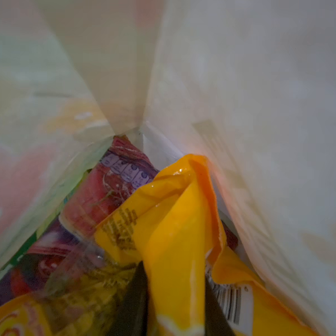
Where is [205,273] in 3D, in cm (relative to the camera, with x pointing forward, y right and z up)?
(7.4, 1.5, -4.0)

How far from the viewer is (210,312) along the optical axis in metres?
0.063

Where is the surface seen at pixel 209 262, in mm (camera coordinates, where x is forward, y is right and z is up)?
(85, 19, -41)

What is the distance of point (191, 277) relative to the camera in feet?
0.229

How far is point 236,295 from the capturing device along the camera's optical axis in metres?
0.088

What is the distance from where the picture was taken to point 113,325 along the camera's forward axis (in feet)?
0.200

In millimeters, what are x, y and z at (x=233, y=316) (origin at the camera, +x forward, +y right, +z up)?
(60, 22, -46)

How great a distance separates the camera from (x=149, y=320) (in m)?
0.071

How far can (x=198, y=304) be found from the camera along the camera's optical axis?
0.066 m

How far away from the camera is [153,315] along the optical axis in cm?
7.1

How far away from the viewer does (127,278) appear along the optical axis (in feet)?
0.314

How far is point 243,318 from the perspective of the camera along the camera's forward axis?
0.083m
